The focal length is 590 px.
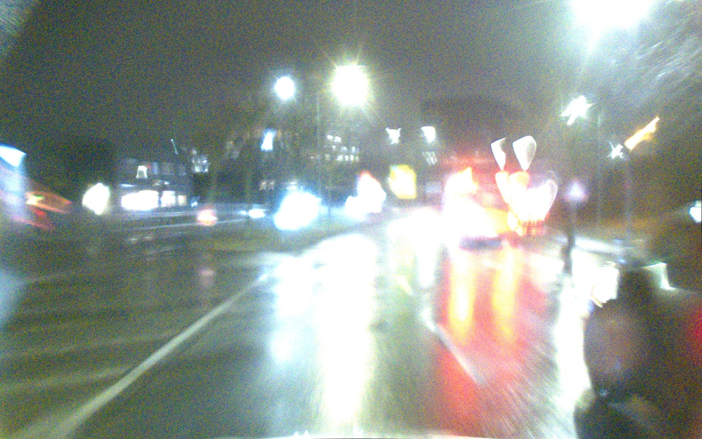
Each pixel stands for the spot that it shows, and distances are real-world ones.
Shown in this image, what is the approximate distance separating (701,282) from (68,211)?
120 feet

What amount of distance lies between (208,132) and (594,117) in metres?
16.2

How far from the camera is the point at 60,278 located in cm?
1251

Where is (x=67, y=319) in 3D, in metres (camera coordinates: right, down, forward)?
(-3.91, 1.34, 7.98)

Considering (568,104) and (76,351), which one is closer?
(76,351)

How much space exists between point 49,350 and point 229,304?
3.49m

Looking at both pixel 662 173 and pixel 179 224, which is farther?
pixel 662 173

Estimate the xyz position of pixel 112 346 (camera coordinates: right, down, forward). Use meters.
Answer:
(-2.72, 1.38, 6.56)

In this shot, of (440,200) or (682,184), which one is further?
(440,200)

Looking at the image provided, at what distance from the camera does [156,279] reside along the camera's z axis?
12619 millimetres

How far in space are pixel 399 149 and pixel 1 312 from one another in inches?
2736

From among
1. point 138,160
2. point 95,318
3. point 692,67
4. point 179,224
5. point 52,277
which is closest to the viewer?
point 95,318

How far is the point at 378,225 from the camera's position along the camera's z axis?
77183 millimetres

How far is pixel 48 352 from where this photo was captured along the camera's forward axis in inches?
246

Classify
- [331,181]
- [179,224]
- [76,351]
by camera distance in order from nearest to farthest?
[76,351] < [179,224] < [331,181]

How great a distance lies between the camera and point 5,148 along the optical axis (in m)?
25.7

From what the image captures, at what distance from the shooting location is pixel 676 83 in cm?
1466

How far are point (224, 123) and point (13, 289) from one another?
16102 millimetres

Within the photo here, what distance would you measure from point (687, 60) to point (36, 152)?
2514cm

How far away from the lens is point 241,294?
10.5m

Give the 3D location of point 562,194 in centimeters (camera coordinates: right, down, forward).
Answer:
(793, -78, 2273)

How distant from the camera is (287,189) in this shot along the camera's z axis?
2483cm

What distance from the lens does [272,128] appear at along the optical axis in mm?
24456
